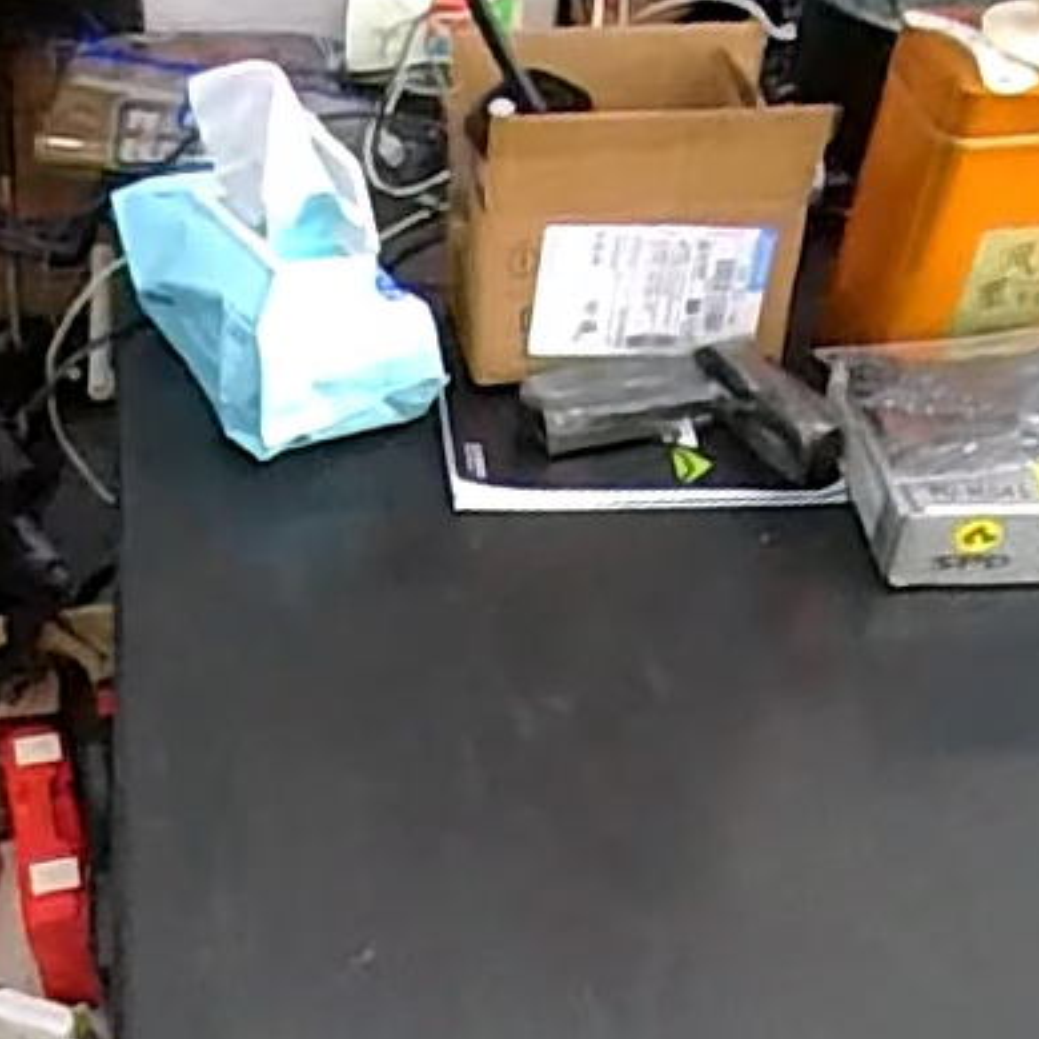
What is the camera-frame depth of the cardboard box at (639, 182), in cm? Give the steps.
Opposite edges: (447, 135), (831, 135)
Actual size across the line of sight ≈ 21.8 cm
Size in pixels = 831 - 447 = 384 px
Focal length ≈ 1500 px
Depth = focal length · actual size / size in pixels = 1500 · 21.8 / 384 = 85.2 cm
